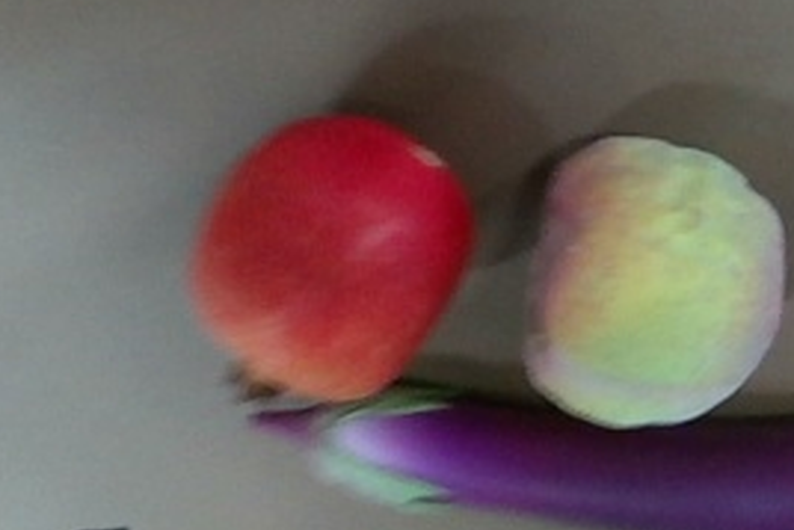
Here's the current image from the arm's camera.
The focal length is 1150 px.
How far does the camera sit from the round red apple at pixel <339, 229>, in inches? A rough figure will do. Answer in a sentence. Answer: In this image, the depth of the round red apple at pixel <339, 229> is roughly 11 inches.
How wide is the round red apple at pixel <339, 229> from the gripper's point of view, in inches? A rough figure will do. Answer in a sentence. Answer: The real width of the round red apple at pixel <339, 229> is roughly 3 inches.
